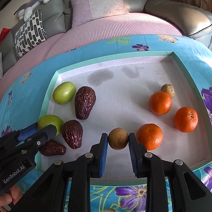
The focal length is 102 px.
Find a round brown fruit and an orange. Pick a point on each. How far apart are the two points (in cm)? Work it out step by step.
Round brown fruit: pixel (118, 141), depth ≈ 11.1 cm
Orange: pixel (149, 136), depth ≈ 11.7 cm
Difference in the image plane ≈ 3.8 cm
Depth difference = 11.7 − 11.1 = 0.6 cm
Total distance = √(difference in the image plane² + depth difference²) = √(3.8² + 0.6²) = 3.8 cm
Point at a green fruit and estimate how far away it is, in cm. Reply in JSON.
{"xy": [50, 122], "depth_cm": 13.5}
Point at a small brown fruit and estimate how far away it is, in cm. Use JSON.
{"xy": [168, 90], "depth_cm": 15.0}
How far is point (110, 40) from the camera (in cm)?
29.2
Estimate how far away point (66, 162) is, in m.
0.144
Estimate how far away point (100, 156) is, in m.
0.078
